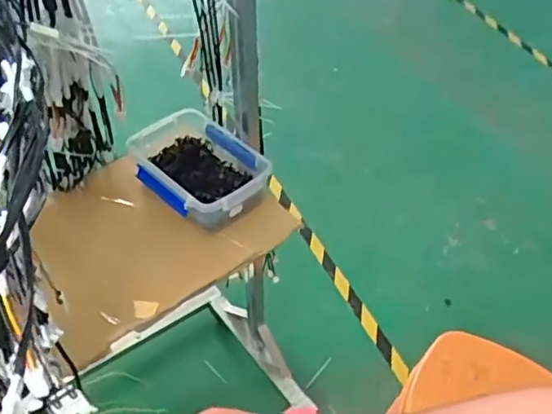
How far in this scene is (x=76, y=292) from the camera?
107.2 centimetres

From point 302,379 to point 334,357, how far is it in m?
0.12

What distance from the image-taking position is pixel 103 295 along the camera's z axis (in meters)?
1.07

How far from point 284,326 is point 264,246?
61.3 centimetres

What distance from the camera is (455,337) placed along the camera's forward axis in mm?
1235

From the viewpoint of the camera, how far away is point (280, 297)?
1.69m

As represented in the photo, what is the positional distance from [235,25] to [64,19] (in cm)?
25.8

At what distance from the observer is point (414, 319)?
179.0 cm

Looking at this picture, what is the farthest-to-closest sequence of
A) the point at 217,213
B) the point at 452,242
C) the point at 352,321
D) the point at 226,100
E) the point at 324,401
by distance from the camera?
the point at 452,242 → the point at 352,321 → the point at 324,401 → the point at 226,100 → the point at 217,213

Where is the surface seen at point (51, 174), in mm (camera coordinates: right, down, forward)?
(-414, -59, 1121)

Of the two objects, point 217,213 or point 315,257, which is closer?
point 217,213

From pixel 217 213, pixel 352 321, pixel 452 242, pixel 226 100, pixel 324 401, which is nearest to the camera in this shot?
pixel 217 213

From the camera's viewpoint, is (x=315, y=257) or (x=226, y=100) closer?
(x=226, y=100)

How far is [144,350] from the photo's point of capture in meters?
1.68

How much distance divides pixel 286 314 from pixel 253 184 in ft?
2.19

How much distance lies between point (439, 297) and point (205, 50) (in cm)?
108.7

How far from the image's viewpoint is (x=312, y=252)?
1.91 metres

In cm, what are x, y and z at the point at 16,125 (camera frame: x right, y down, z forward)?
(-18.9, -6.0, 44.1)

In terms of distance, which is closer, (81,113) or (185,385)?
(81,113)

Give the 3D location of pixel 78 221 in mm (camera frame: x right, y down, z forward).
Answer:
(-361, 26, 1114)

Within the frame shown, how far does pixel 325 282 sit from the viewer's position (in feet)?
6.06

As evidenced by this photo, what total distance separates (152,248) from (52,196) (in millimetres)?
211

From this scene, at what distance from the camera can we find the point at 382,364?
67.84 inches
